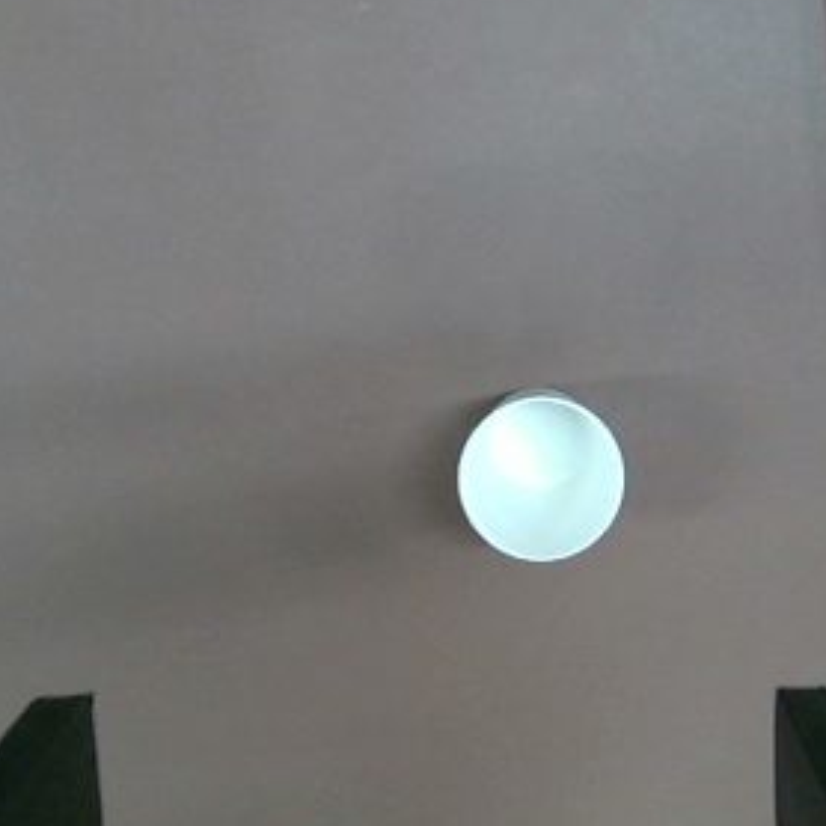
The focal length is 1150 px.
In reality, the cup is 7.5 cm wide.
The depth at the cup is 54.0 cm.
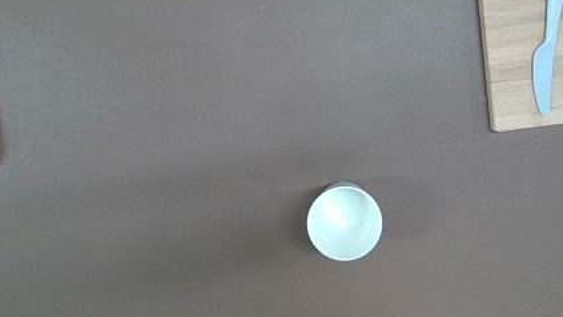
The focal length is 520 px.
The depth at the cup is 53.1 cm.
